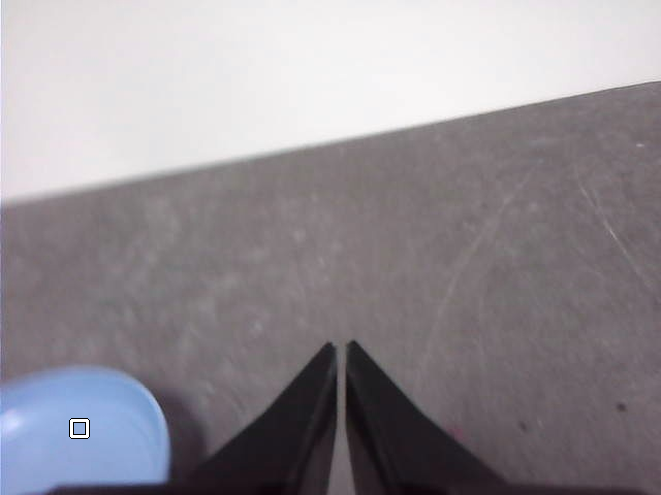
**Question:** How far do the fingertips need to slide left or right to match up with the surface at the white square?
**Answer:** left 166 mm

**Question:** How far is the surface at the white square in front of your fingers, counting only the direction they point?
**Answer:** 131 mm

